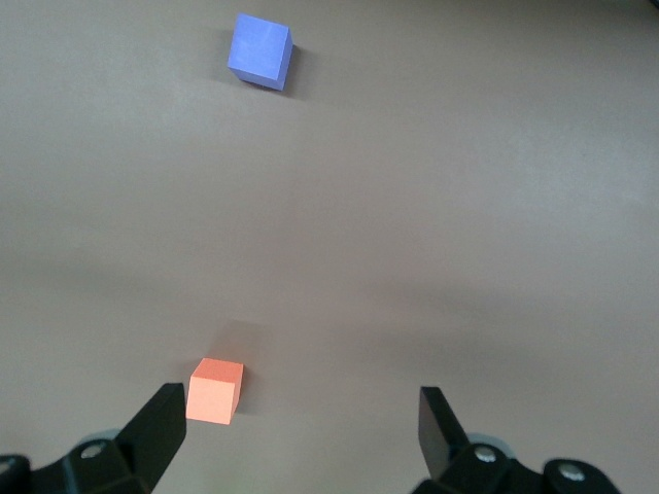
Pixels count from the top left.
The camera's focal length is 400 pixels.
For a person standing where the camera is and facing the same way, which hand, left or right, is farther from the orange block near 213,391?

right

If you index the photo as a matrix with rows counted from the top, does the blue block near 262,45 sit in a later row than the orange block near 213,391?

no

